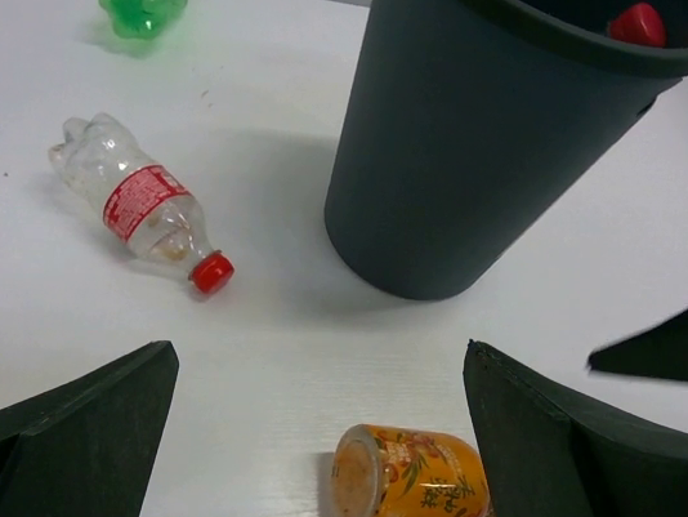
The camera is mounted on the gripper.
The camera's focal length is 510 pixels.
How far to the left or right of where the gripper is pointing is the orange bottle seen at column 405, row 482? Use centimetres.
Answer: Right 4.4 centimetres.
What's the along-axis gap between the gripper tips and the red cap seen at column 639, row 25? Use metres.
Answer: About 0.211 metres.
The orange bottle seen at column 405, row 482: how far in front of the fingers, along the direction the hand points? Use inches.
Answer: About 0.6 inches.
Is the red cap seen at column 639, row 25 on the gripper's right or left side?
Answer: Right.
